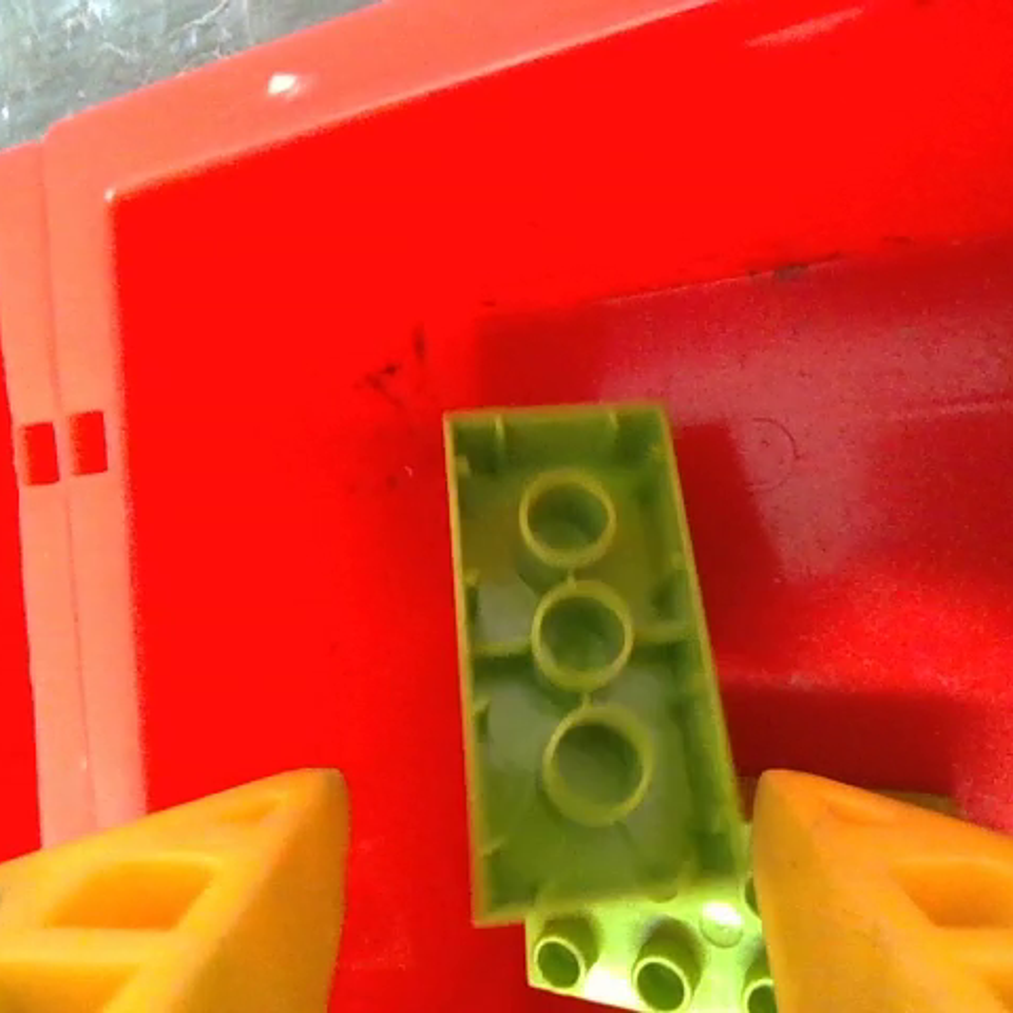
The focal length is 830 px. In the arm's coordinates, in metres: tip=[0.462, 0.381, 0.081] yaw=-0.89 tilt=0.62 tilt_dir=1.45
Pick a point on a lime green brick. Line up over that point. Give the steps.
Lime green brick: pixel (600, 779)
Going straight down, the gripper lands at: (576, 792)
Gap right in the picture ≈ 0.001 m
Gap up in the picture ≈ 0.000 m
Picture right, in the arm's axes = (cos(yaw), sin(yaw)) = (cos(-0.89), sin(-0.89)) = (0.629, -0.777)
Picture up, in the arm's axes = (-sin(yaw), cos(yaw)) = (0.777, 0.629)
Move = gap right × picture right + gap up × picture up = 0.001 × (0.629, -0.777) + 0.000 × (0.777, 0.629) = (0.001, -0.001) m
Target = tip + move = (0.462, 0.381) + (0.001, -0.001) = (0.463, 0.380) m
Distance to move = √(0.001² + (-0.001)²) = 0.001 m
Lined up before moving (within 0.02 m)? 0.001 < 0.02, so yes
